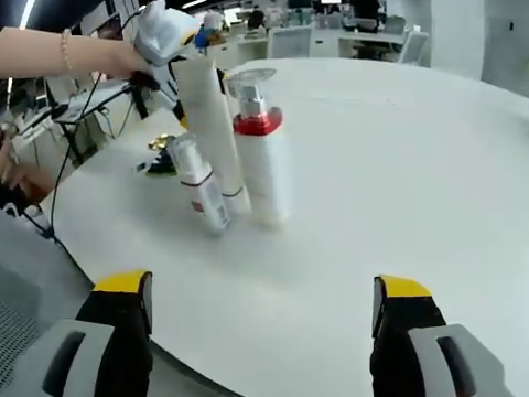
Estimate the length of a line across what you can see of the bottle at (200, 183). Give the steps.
Actual span ≈ 3.2 cm
Opposite edges: (185, 190), (215, 177)
Apparent span = √((215 - 185)² + (190 - 177)²) = 33 px
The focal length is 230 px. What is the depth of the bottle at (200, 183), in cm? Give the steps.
Distance from the camera = focal length · actual span / apparent span = 230 · 3.2 / 33 = 22.3 cm
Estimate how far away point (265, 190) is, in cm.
22.2
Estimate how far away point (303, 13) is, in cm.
414.1
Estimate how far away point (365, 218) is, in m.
0.241
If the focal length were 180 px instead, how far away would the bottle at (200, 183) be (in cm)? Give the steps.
Distance from the camera = focal length · actual span / apparent span = 180 · 3.2 / 33 = 17.5 cm
